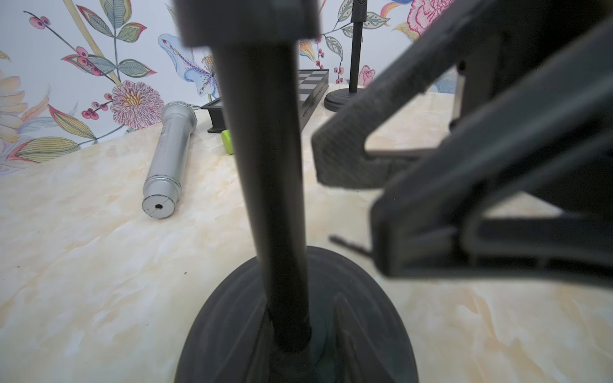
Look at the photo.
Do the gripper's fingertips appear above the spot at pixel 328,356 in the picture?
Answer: yes
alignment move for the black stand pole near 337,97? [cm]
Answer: 6.7 cm to the right and 4.3 cm up
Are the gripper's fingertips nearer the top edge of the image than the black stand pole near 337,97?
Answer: no
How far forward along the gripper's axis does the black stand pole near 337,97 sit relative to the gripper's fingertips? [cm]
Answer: 39.0 cm
